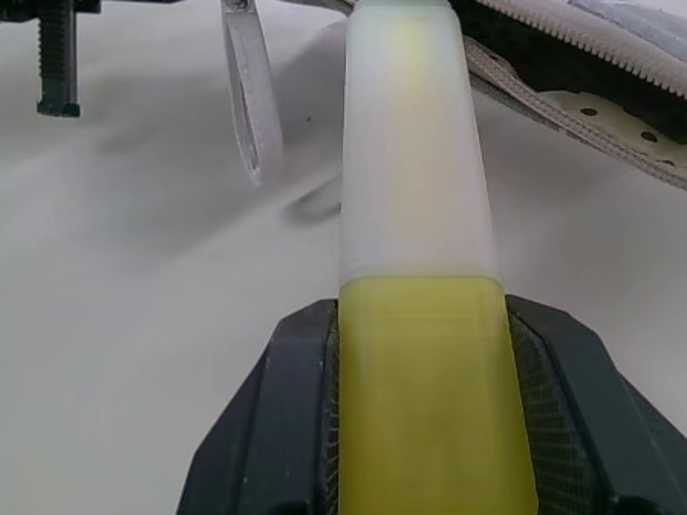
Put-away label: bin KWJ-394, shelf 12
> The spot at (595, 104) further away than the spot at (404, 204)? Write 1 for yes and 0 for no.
1
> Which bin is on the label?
The label gives bin KWJ-394.
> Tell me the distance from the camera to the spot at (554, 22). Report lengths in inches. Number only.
5.1
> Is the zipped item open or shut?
The zipped item at the top right is open.
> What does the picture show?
A black gripper holds a yellow and whitish translucent object above a pale surface, with an open zippered item at the top right.
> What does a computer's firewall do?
A firewall filters network traffic to block unwanted connections.
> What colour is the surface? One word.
White
